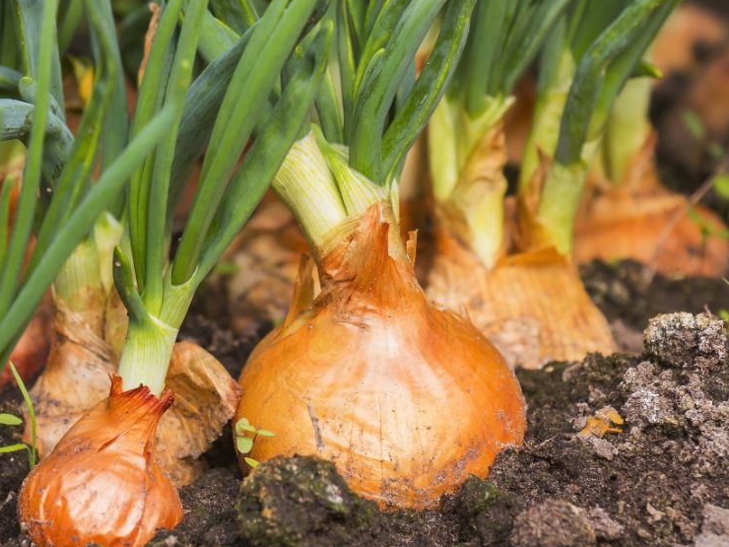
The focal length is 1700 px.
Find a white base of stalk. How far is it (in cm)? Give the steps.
Pixel: (147, 355)
Opposite edges: (135, 386), (159, 319)
Apparent size = sqrt((159 - 135)**2 + (386 - 319)**2) = 71 px
True size ~ 2.0 cm
Distance from the camera = focal length * true size / apparent size = 1700 * 2.0 / 71 = 47.9 cm
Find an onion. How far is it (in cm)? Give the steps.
Pixel: (380, 378)
Opposite edges: (296, 303), (485, 475)
Apparent size = sqrt((485 - 296)**2 + (475 - 303)**2) = 256 px
True size ~ 7.2 cm
Distance from the camera = focal length * true size / apparent size = 1700 * 7.2 / 256 = 47.8 cm
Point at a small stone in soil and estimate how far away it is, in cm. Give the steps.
Pixel: (300, 509)
Opposite edges: (240, 495), (365, 521)
Apparent size = sqrt((365 - 240)**2 + (521 - 495)**2) = 128 px
True size ~ 3.3 cm
Distance from the camera = focal length * true size / apparent size = 1700 * 3.3 / 128 = 43.8 cm
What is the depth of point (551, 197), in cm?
60.4
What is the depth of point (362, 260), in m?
0.484
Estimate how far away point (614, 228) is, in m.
0.670
